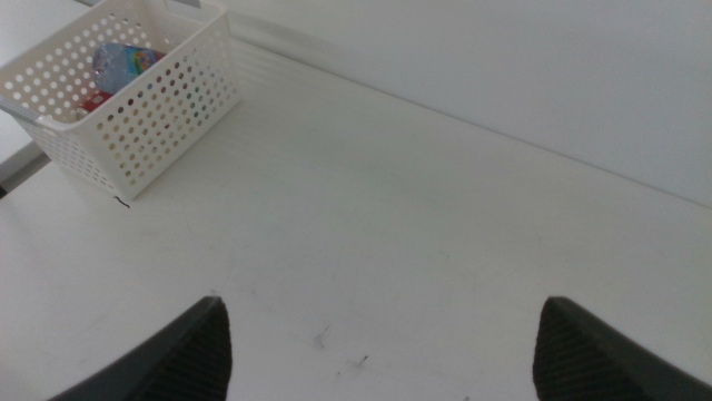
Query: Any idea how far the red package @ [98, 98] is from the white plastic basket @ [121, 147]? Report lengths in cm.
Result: Close to 17.1 cm.
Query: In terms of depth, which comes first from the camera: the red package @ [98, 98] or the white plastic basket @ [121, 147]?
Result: Closer: the white plastic basket
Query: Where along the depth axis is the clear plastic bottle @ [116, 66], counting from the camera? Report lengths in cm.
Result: Estimated at 67.3 cm.
